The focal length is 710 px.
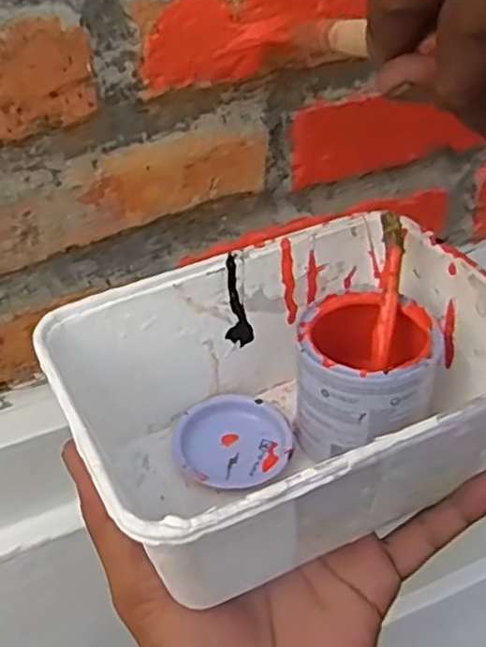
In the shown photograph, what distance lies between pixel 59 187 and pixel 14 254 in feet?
0.11

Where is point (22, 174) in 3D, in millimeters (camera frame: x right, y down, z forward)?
(-89, -60, 282)

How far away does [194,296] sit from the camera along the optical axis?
303mm

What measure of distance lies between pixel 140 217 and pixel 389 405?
0.444 ft

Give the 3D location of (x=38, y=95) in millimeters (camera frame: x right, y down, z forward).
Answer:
(-77, -85, 265)

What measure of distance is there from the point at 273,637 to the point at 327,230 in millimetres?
174

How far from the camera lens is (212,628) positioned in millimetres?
262

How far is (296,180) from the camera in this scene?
0.35 metres

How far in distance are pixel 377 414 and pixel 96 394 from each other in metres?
0.12

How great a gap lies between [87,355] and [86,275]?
52 millimetres

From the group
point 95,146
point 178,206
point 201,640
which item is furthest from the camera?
point 178,206

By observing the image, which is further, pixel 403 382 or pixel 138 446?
pixel 138 446

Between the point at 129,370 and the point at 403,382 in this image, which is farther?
the point at 129,370

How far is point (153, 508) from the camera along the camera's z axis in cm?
29.2

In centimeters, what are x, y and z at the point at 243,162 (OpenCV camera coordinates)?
(0.0, -7.3, 32.7)

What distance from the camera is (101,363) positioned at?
29.5cm

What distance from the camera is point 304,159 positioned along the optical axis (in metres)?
0.34

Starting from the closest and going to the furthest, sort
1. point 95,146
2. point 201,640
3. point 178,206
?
point 201,640 < point 95,146 < point 178,206

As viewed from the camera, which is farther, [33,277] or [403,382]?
[33,277]

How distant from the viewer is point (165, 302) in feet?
0.98

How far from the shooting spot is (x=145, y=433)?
320 millimetres

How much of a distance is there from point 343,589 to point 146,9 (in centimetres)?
24.1

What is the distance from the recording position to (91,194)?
29.8cm
